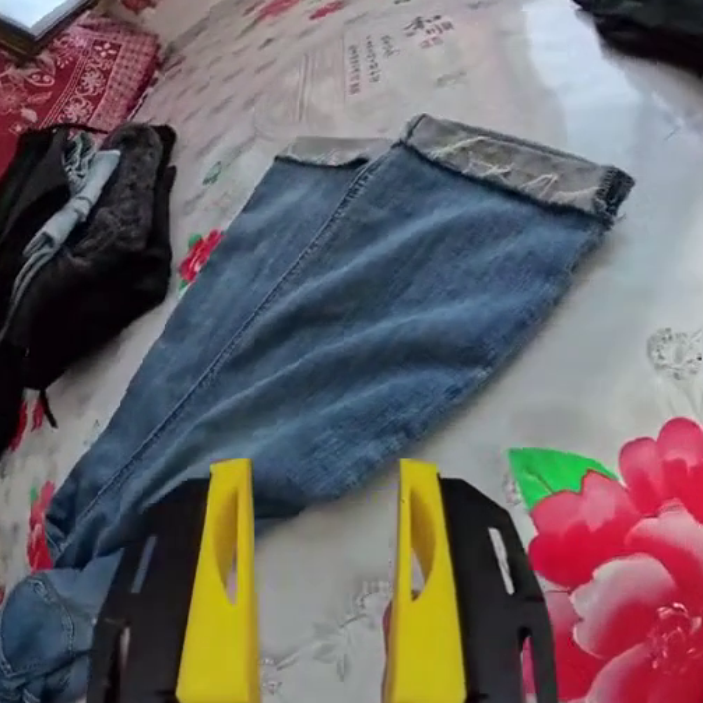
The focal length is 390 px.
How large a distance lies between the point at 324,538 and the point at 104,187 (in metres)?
0.75

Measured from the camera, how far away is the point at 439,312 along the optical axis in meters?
0.33

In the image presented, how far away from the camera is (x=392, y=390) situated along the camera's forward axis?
319 millimetres

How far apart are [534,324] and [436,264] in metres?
0.10

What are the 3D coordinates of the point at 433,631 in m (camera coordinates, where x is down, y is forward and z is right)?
(0.050, 0.060, 0.017)

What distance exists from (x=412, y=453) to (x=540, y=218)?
23.9 cm

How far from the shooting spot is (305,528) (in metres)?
0.32

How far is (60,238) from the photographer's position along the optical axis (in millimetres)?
529

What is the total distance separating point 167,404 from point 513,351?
39.0 cm

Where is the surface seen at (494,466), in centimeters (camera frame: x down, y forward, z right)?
(7.9, 27.3, 10.7)

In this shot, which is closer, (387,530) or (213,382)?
(387,530)

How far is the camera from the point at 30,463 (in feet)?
2.34

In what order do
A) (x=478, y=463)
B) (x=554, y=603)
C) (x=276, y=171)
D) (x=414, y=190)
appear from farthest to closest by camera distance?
(x=276, y=171) > (x=414, y=190) > (x=478, y=463) > (x=554, y=603)

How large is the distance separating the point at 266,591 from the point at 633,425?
0.33 meters

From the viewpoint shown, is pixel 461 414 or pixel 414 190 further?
pixel 414 190

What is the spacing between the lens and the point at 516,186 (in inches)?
13.97

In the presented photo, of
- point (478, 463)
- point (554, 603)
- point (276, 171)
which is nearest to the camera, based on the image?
point (554, 603)

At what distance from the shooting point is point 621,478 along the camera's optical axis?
227 millimetres

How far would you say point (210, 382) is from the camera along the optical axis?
42.4 centimetres

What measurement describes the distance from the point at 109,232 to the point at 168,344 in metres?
0.26

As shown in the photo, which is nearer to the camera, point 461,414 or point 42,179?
point 461,414

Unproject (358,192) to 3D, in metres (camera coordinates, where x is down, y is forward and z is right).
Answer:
(-0.176, 0.429, 0.011)

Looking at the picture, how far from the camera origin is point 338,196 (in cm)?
45.5
